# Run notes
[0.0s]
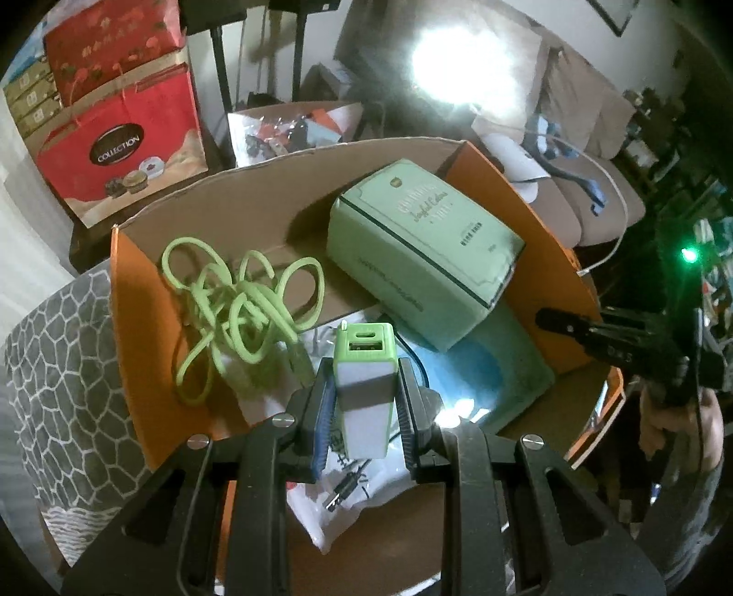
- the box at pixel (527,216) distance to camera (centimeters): 20.8
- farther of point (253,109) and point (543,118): point (543,118)
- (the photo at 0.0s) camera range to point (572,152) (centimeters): 92.5
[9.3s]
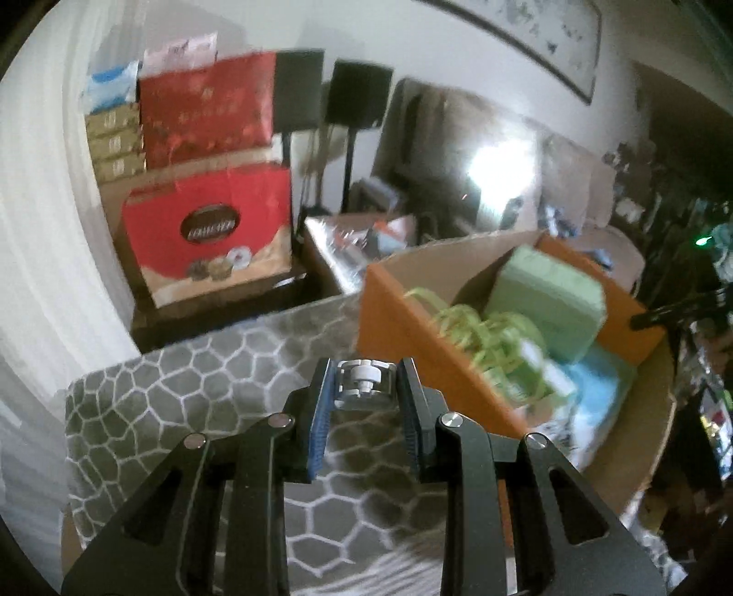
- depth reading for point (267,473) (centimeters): 5.4
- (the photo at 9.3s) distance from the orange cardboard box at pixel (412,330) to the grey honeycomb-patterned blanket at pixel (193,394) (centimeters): 18.8
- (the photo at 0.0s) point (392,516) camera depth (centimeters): 14.2
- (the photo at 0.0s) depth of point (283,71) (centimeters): 72.2
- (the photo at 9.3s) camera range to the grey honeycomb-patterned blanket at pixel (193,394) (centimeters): 19.8
